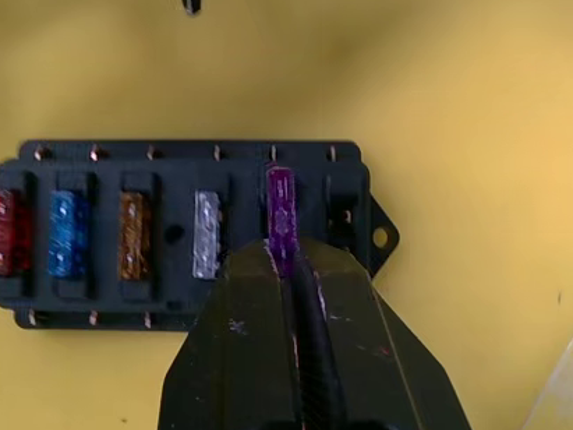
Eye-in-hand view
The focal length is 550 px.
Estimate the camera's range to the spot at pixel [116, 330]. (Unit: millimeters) Approximately 137 millimeters.
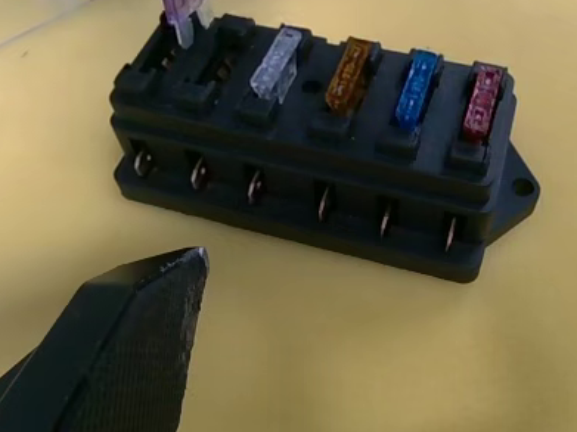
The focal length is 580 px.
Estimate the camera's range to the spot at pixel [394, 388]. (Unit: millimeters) Approximately 125 millimeters.
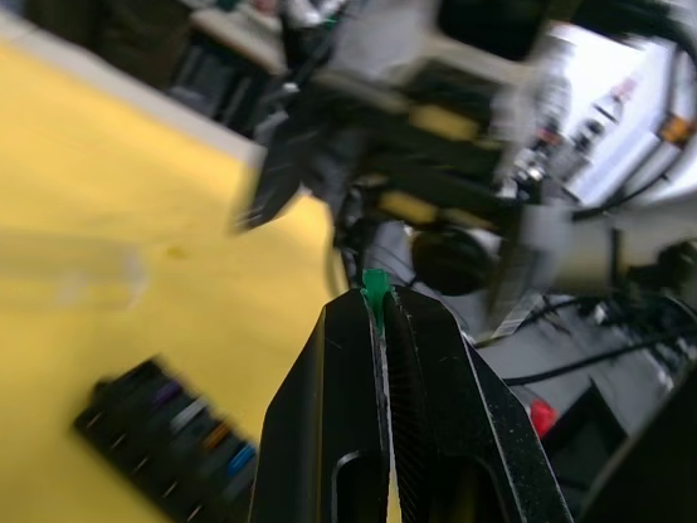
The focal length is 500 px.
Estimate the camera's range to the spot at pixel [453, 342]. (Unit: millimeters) Approximately 73 millimeters.
